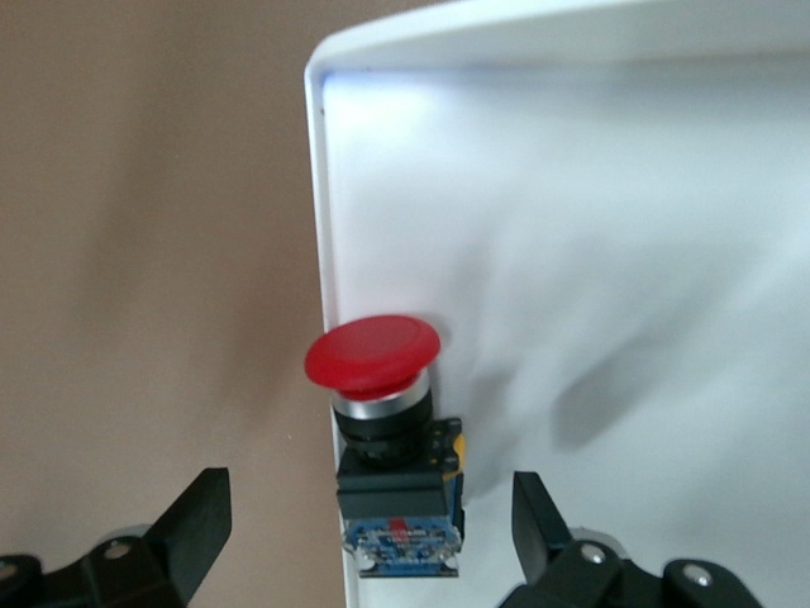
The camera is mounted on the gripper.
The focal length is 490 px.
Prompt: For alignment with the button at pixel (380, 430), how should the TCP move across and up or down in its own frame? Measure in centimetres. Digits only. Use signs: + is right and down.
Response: [+0.2, -2.4]

